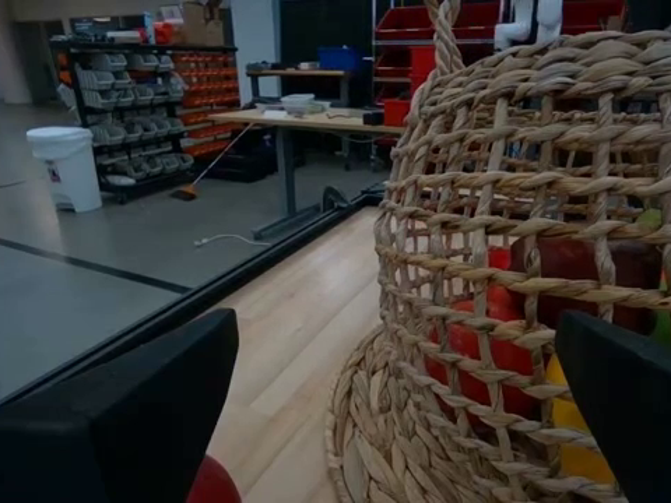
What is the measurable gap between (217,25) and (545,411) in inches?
186.17

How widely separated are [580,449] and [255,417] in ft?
0.731

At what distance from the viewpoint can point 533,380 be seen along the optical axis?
0.186 metres

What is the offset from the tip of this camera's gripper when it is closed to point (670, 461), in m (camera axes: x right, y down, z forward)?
(0.038, 0.016, -0.038)

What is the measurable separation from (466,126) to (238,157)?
4456mm

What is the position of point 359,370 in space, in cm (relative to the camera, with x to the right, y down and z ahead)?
(2.0, 9.7, 36.6)

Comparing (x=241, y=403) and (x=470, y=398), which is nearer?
(x=470, y=398)

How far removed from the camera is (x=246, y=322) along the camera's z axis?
456 mm

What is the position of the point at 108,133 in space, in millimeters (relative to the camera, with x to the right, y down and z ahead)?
(-1867, -975, 3844)

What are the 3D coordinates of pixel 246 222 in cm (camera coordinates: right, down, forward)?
(-65.5, -21.4, 342.6)

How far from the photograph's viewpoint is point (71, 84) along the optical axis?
3602 millimetres

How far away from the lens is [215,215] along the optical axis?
11.891 ft

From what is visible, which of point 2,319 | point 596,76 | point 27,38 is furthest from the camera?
point 27,38

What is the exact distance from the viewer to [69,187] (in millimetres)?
3513

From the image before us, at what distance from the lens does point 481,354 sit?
0.666ft

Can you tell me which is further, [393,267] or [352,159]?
[352,159]

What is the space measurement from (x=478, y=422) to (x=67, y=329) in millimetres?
2368

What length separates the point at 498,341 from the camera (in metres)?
0.203

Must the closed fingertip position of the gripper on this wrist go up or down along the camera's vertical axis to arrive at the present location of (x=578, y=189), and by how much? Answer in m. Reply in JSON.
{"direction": "up", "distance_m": 0.044}

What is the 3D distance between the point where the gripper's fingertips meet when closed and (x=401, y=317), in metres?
0.158

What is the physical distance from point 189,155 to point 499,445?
14.967 feet

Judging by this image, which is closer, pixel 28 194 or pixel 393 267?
pixel 393 267

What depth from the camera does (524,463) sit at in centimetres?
20.0

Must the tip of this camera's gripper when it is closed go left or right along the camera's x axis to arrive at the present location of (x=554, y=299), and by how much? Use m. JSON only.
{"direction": "right", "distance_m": 0.075}

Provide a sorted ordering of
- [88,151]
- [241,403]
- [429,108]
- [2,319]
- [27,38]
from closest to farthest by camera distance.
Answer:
[429,108]
[241,403]
[2,319]
[88,151]
[27,38]

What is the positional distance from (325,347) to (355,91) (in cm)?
416.3

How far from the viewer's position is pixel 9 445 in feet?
0.154
